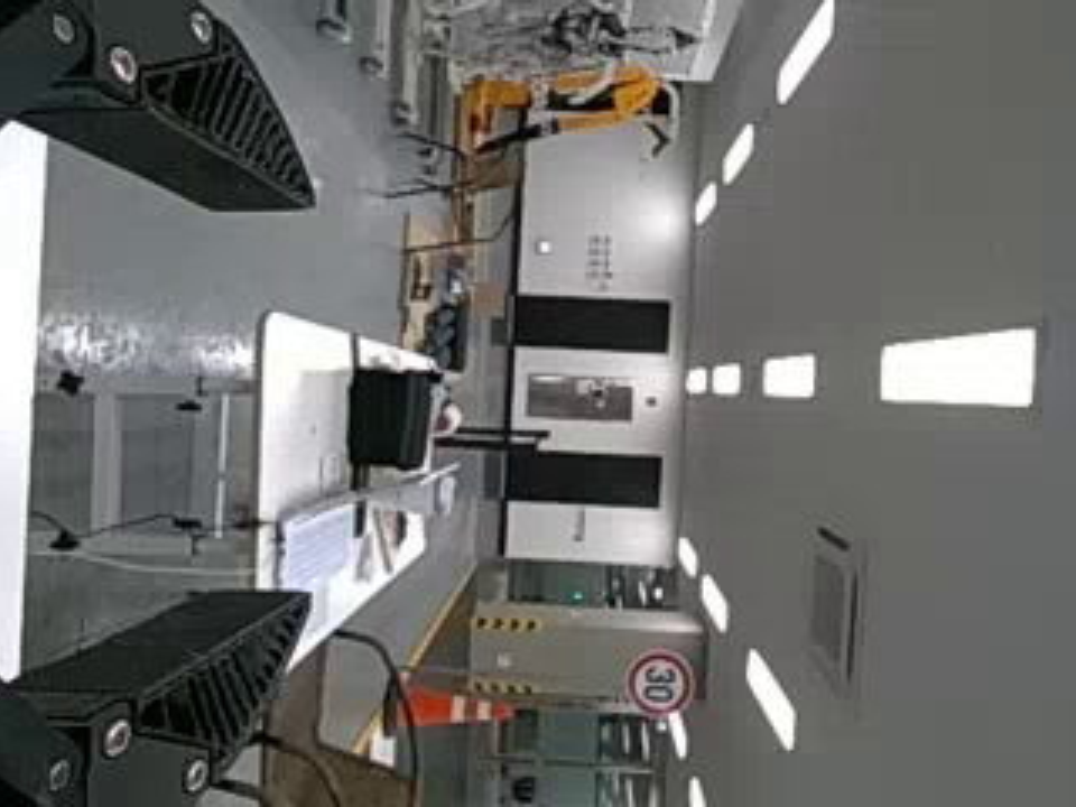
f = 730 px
Does the width of the round sign at <657, 680> exceed 65 centimetres?

no

How far into the scene is the round sign at <657, 680>, counting from the camera? Round it.

around 508 centimetres

Say the depth of the orange traffic cone at <438, 707>. Round it.

around 466 centimetres

